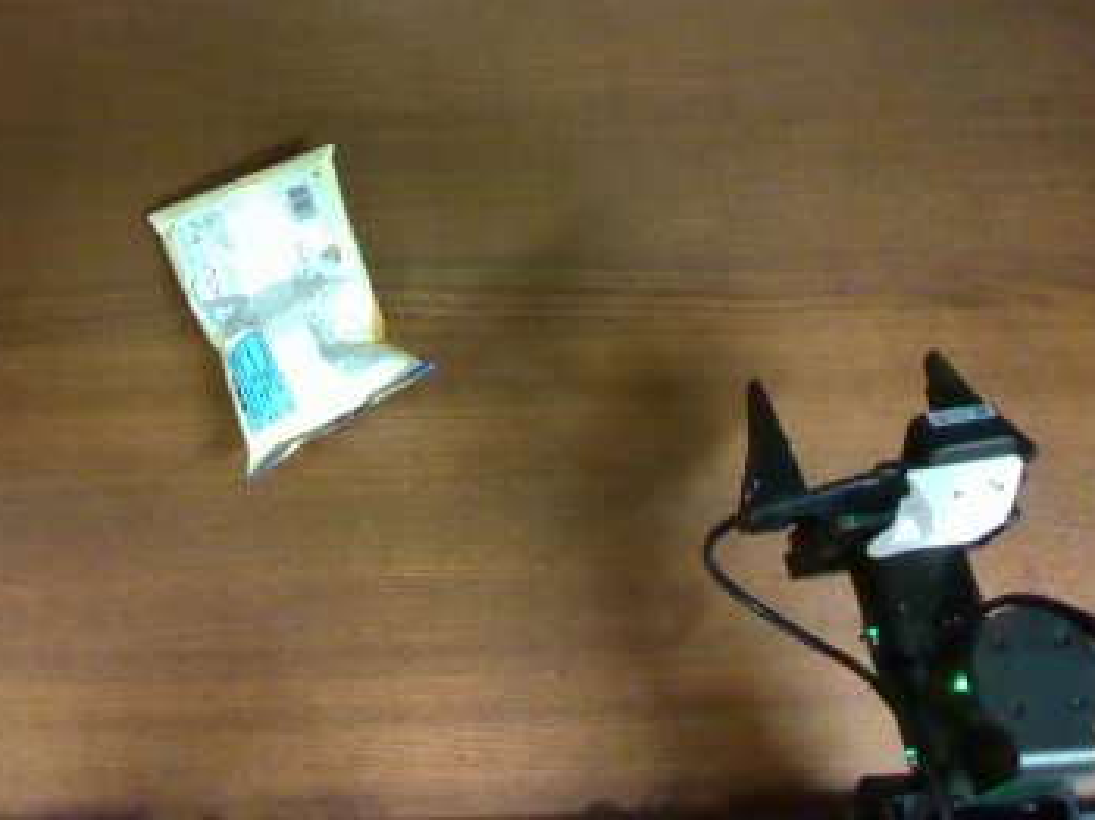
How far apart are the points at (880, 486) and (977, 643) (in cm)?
11.3
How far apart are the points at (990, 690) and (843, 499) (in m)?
0.126
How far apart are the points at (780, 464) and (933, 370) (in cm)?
11.6
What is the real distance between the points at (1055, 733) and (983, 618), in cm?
5.2
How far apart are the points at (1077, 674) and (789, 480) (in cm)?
15.5
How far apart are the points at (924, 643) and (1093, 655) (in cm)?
8.8
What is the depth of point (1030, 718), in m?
0.589
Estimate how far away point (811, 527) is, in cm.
70.2
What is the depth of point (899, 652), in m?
0.695
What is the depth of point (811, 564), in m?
0.727
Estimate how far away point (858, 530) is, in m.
0.696
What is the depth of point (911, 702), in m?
0.675
